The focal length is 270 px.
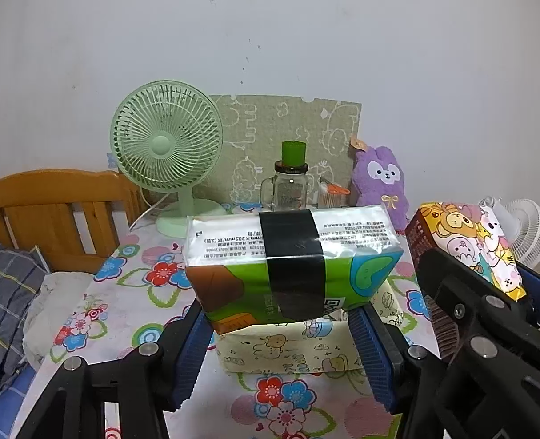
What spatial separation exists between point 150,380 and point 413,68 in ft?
2.637

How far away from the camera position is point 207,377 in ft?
0.923

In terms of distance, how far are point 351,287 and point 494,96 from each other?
959 mm

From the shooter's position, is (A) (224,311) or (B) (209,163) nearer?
(A) (224,311)

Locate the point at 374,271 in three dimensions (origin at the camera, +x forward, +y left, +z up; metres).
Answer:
(0.085, -0.035, -0.017)

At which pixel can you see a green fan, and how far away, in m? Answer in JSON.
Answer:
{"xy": [166, 155], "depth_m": 0.448}

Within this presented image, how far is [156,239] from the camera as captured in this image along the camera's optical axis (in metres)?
0.561

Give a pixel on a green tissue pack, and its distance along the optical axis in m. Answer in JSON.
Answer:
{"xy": [292, 262], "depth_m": 0.081}

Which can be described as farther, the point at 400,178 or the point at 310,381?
the point at 400,178

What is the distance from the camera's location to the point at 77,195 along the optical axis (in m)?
0.675

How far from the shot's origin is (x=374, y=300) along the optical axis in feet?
1.021

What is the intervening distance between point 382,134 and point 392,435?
0.678 meters

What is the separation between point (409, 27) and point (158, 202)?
83.7cm

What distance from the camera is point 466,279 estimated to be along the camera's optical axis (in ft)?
0.248

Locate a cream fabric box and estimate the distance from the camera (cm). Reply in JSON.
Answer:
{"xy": [278, 351], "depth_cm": 25.8}

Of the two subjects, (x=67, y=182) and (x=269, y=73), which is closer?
(x=269, y=73)

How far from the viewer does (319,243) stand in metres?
0.084

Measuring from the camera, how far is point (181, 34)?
537mm

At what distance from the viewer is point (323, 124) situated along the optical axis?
658 millimetres

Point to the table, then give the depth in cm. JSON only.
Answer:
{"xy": [278, 417], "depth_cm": 23.8}

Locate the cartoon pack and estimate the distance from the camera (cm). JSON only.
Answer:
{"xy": [474, 244], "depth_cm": 9.2}

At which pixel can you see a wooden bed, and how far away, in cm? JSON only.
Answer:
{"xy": [52, 208], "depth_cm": 68.9}

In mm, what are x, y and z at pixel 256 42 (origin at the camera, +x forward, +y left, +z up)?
(560, 37, 426)
